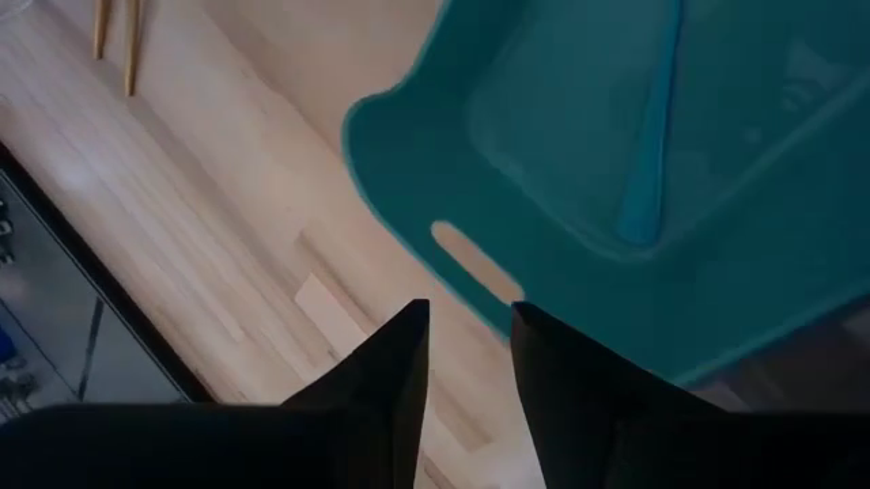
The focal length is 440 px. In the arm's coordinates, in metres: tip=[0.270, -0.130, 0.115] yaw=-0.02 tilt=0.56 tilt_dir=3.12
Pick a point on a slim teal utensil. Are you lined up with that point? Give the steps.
Slim teal utensil: at (639, 226)
Where the gripper would land: (598, 214)
Gap right in the picture ≈ 0.019 m
Gap up in the picture ≈ -0.003 m
Picture right, in the arm's axes = (cos(yaw), sin(yaw)) = (cos(-0.02), sin(-0.02)) = (1.000, -0.020)
Picture up, in the arm's axes = (-sin(yaw), cos(yaw)) = (0.020, 1.000)
Move = gap right · picture right + gap up · picture up = 0.019 · (1.000, -0.020) + (-0.003) · (0.020, 1.000) = (0.019, -0.003) m
Goal = tip + move = (0.270, -0.130) + (0.019, -0.003) = (0.289, -0.133) m
Length of the move = √(0.019² + (-0.003)²) = 0.019 m
Lined up (within 0.02 m)? 0.019 < 0.02, so yes
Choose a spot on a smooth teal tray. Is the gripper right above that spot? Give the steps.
Smooth teal tray: at (503, 147)
Where the gripper would land: (598, 214)
Gap right in the picture ≈ -0.048 m
Gap up in the picture ≈ 0.029 m
Picture right, in the arm's axes = (cos(yaw), sin(yaw)) = (cos(-0.02), sin(-0.02)) = (1.000, -0.020)
Picture up, in the arm's axes = (-sin(yaw), cos(yaw)) = (0.020, 1.000)
Move = gap right · picture right + gap up · picture up = -0.048 · (1.000, -0.020) + 0.029 · (0.020, 1.000) = (-0.047, 0.030) m
Goal = tip + move = (0.270, -0.130) + (-0.047, 0.030) = (0.223, -0.100) m
Length of the move = √((-0.047)² + 0.030²) = 0.056 m
Lined up (within 0.02 m)? 0.056 ≥ 0.02, so no
